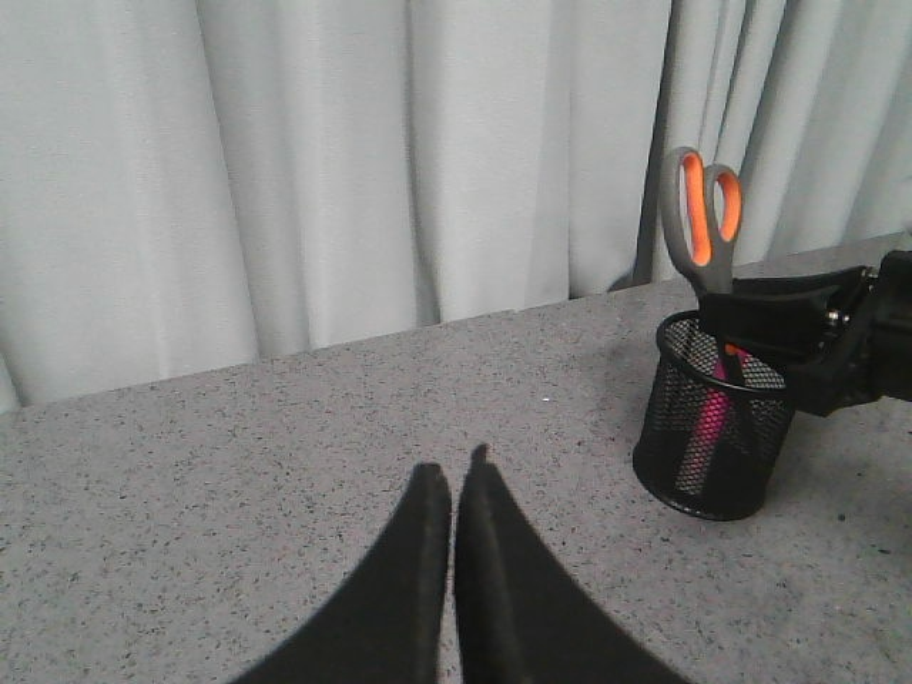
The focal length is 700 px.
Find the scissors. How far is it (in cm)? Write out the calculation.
Location: (704, 264)
Endpoints: (701, 160), (701, 294)
Apparent size = 294 − 160 = 134 px
Actual size ≈ 7.2 cm
Depth = focal length × actual size / apparent size = 700 × 7.2 / 134 = 37.6 cm
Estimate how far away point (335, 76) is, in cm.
44.7
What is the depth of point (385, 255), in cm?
55.0
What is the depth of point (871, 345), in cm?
31.5
